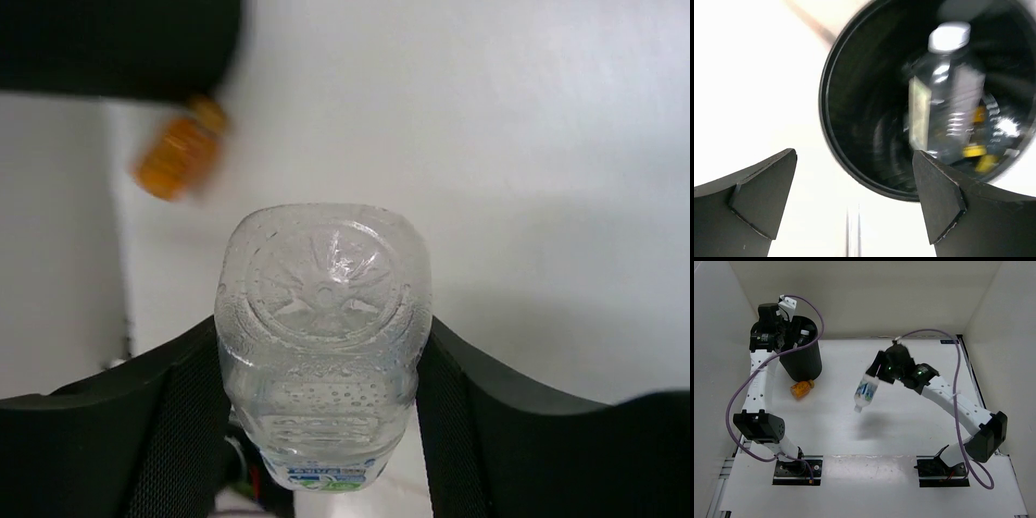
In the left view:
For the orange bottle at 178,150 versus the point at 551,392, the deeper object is the orange bottle at 178,150.
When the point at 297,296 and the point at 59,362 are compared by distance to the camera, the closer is the point at 297,296.
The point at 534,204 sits 321 mm from the camera.
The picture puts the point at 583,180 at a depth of 300 mm.
